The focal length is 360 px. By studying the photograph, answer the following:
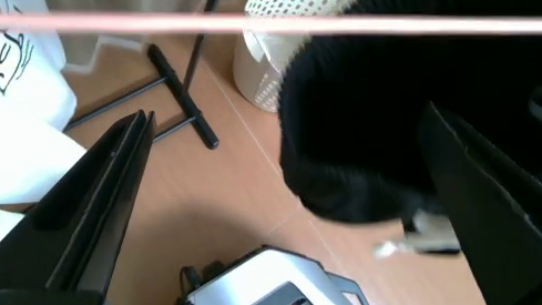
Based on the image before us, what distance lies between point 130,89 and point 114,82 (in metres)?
0.05

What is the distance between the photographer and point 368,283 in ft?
4.16

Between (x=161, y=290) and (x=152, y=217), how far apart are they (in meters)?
0.21

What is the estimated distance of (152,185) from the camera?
44.39 inches

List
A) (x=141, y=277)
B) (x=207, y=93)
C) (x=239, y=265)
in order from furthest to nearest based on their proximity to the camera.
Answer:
1. (x=207, y=93)
2. (x=141, y=277)
3. (x=239, y=265)

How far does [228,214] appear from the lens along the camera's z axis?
3.863 feet

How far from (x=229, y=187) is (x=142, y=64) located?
514mm

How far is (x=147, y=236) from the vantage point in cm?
109.1

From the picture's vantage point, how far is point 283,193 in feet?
4.10

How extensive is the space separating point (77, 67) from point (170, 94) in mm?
302

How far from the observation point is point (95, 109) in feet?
3.63

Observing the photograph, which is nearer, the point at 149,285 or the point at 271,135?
the point at 149,285

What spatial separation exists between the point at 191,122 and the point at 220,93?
152 mm

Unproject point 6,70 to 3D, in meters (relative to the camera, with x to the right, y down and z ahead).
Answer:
(-0.355, -0.110, 0.462)

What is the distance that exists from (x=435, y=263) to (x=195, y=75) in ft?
3.64

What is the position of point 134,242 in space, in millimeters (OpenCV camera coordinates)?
(-408, 267, 1075)

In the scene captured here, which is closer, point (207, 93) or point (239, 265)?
point (239, 265)

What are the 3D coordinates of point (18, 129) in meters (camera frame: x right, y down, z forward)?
(-0.264, -0.024, 0.364)

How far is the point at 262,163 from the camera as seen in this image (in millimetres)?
1255

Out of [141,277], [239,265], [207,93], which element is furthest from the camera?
[207,93]

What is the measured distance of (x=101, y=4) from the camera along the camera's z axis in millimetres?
997

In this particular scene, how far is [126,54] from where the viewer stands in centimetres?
119.7

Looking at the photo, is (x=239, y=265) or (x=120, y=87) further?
(x=120, y=87)
